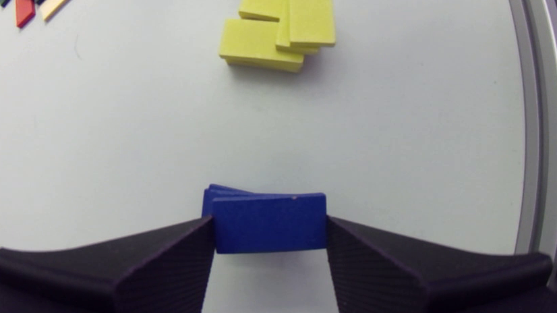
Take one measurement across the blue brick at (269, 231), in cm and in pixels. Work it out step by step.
Physical size ≈ 2.8 cm
Edge pixels: (268, 195), (270, 252)
Apparent size = √((270 - 268)² + (252 - 195)²) = 57 px
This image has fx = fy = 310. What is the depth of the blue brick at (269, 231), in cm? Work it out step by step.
Distance from the camera = focal length · physical size / apparent size = 310 · 2.8 / 57 = 15.2 cm
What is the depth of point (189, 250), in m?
0.097
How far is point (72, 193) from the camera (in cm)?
16.9
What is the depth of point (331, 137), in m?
0.162
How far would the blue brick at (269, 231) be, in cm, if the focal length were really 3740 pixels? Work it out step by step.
Distance from the camera = focal length · physical size / apparent size = 3740 · 2.8 / 57 = 183.7 cm
